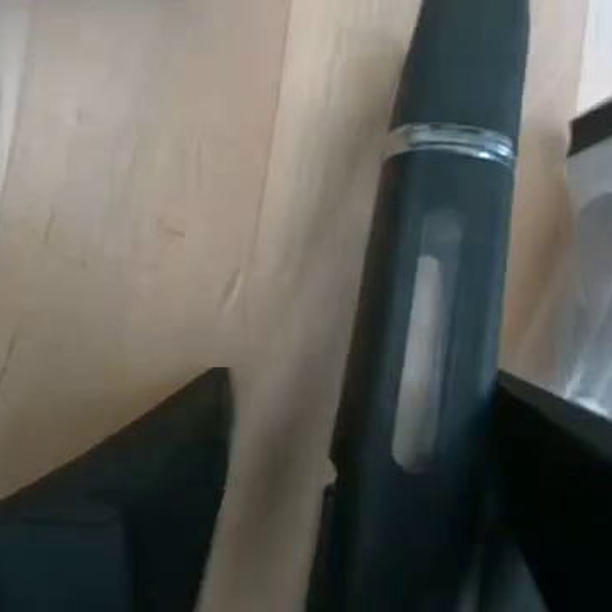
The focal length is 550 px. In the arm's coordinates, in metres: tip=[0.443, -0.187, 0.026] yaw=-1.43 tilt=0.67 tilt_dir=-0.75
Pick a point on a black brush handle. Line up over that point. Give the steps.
Black brush handle: pixel (432, 306)
Going straight down, the gripper lands at: (345, 396)
Gap right in the image ≈ 0.000 m
Gap up in the image ≈ 0.017 m
Image right, in the arm's axes = (cos(yaw), sin(yaw)) = (cos(-1.43), sin(-1.43)) = (0.140, -0.990)
Image up, in the arm's axes = (-sin(yaw), cos(yaw)) = (0.990, 0.140)
Move = gap right * image right + gap up * image up = 0.000 * (0.140, -0.990) + 0.017 * (0.990, 0.140) = (0.017, 0.002) m
New position = tip + move = (0.443, -0.187) + (0.017, 0.002) = (0.460, -0.185) m
Distance to move = sqrt(0.017^2 + 0.002^2) = 0.017 m
Lined up before moving (within 0.02 m)? 0.017 < 0.02, so yes
